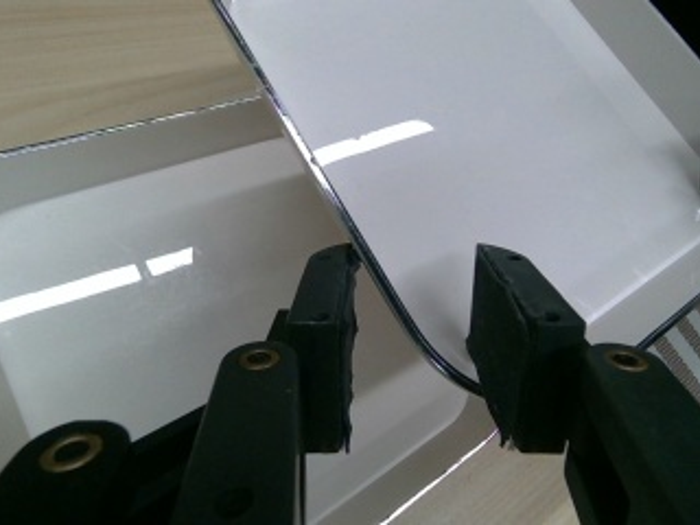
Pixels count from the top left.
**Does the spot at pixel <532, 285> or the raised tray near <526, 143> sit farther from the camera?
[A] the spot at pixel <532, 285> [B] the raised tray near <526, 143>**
B

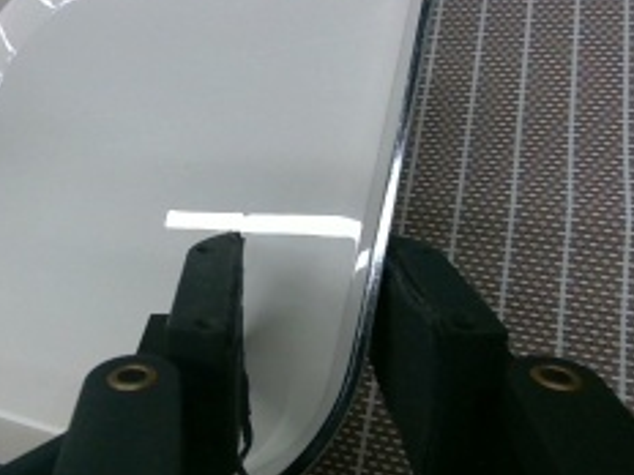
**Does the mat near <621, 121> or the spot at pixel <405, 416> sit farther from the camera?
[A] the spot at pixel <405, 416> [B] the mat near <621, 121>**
B

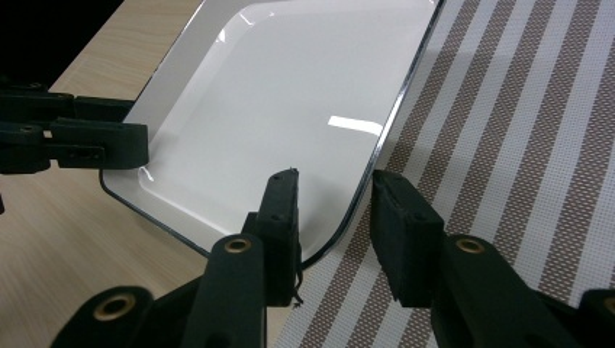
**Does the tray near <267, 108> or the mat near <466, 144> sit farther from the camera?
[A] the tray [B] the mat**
B

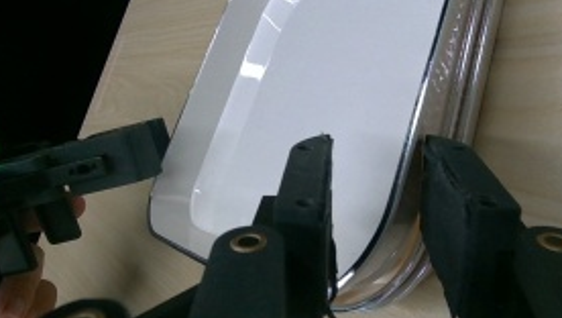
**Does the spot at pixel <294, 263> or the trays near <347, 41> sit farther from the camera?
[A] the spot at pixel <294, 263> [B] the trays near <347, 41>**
B

